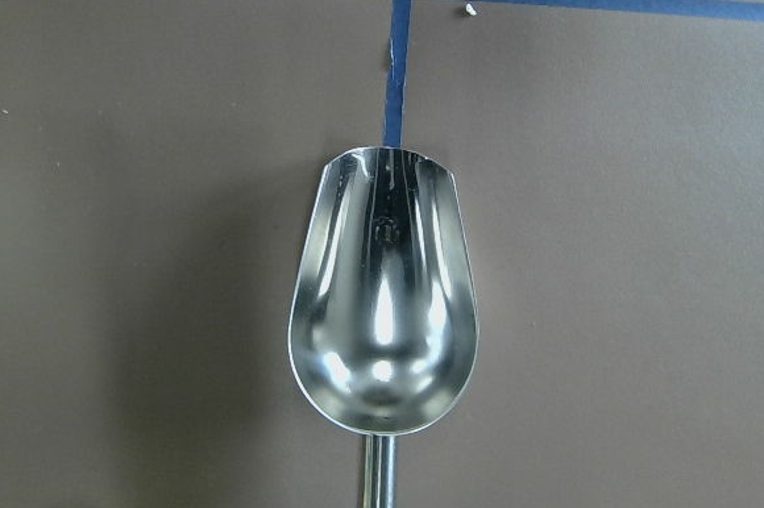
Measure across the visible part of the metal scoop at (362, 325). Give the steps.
Real size ≈ 9.8 cm
Endpoints: (291, 313), (475, 344)
Size in the image = √((475 − 291)² + (344 − 313)²) = 187 px
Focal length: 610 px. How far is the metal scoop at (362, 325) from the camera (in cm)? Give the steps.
Depth = focal length × real size ÷ size in the image = 610 × 9.8 ÷ 187 = 32.0 cm
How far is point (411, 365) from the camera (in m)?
0.320
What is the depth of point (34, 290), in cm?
34.4
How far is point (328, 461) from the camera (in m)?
0.355
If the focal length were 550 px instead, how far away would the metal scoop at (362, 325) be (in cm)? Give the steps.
Depth = focal length × real size ÷ size in the image = 550 × 9.8 ÷ 187 = 28.8 cm
